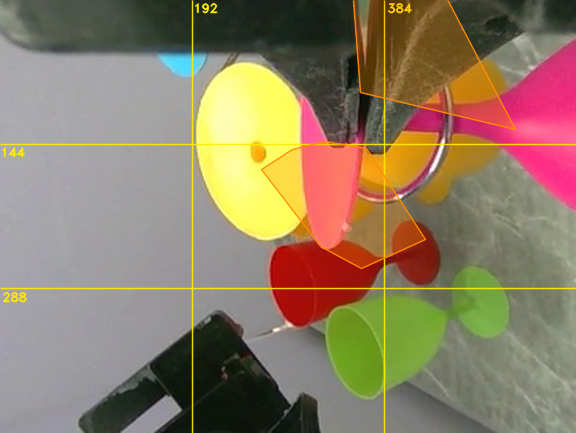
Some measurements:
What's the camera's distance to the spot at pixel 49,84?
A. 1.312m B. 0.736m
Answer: B. 0.736m
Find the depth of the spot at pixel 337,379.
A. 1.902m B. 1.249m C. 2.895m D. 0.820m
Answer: D. 0.820m
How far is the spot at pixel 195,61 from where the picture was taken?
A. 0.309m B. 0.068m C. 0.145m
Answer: A. 0.309m
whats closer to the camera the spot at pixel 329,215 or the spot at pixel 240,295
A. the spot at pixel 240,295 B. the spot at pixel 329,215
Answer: B. the spot at pixel 329,215
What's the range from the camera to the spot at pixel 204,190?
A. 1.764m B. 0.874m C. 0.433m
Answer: B. 0.874m
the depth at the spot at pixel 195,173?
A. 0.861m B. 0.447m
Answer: A. 0.861m
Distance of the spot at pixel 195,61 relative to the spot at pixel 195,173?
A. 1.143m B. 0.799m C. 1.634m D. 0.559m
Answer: D. 0.559m
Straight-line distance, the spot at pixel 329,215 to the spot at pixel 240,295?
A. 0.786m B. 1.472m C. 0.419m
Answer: A. 0.786m
